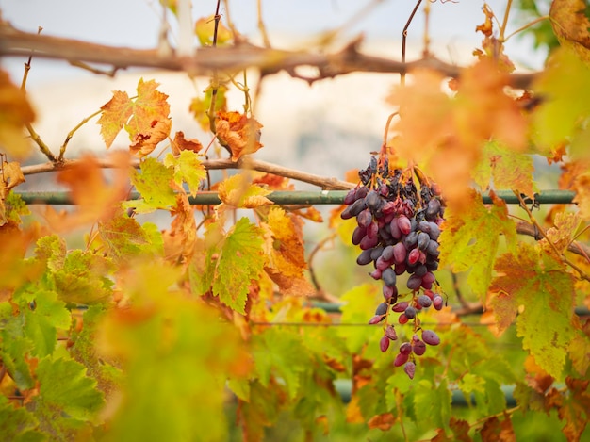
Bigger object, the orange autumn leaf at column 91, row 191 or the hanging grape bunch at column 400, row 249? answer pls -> The hanging grape bunch.
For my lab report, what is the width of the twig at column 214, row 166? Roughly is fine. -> 10 millimeters.
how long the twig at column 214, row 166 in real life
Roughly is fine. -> 402 millimeters.
